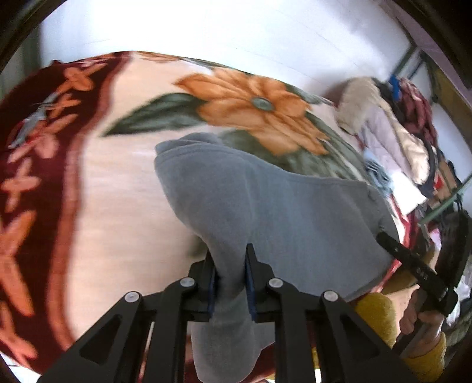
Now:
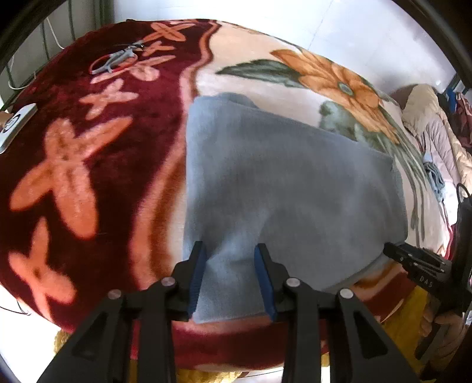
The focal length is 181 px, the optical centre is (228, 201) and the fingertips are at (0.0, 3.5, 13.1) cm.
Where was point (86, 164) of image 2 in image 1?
[15, 259]
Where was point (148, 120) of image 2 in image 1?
[44, 212]
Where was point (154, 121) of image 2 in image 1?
[47, 213]
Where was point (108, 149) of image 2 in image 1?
[24, 245]
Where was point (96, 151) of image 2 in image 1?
[17, 247]
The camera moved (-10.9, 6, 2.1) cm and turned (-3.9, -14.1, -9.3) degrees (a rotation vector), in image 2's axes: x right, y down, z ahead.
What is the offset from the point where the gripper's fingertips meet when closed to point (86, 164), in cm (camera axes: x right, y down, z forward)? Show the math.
Match in image 1: (15, 259)
Lens distortion: too large to triangulate
Depth by eye ~ 13.8 cm
Right of the camera ~ -14.2 cm
Down from the camera ~ -3.7 cm
From the fingertips = (right, down, depth) - fingertips = (-14.2, -3.7, 13.8) - (0.0, 3.5, 13.1) = (-14.2, -7.2, 0.7) cm
Is that point where the fingertips would close? no
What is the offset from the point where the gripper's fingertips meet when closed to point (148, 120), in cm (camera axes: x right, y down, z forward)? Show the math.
Match in image 1: (44, 212)
Lens distortion: too large to triangulate
Depth by eye ~ 17.6 cm
Right of the camera ~ -9.0 cm
Down from the camera ~ -9.2 cm
From the fingertips = (right, down, depth) - fingertips = (-9.0, -9.2, 17.6) - (0.0, 3.5, 13.1) = (-9.0, -12.7, 4.5) cm
Is that point where the fingertips would close? no
